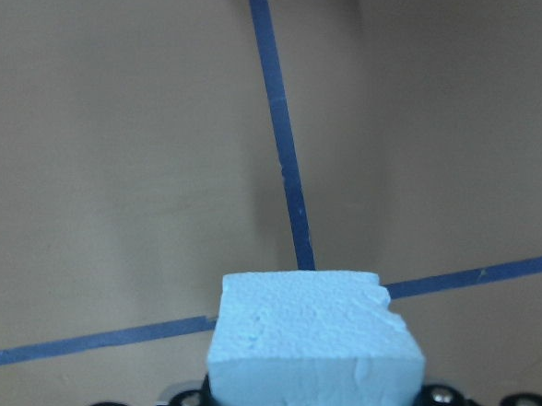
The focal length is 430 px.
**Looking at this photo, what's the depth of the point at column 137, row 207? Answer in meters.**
0.268 meters

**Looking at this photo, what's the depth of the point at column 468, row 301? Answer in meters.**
0.280 meters

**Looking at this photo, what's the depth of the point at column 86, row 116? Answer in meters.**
0.258 meters

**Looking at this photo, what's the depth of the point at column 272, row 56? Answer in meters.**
0.253 meters

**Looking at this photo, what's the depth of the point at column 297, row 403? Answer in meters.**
0.116 meters

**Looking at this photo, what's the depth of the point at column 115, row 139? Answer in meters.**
0.260 meters

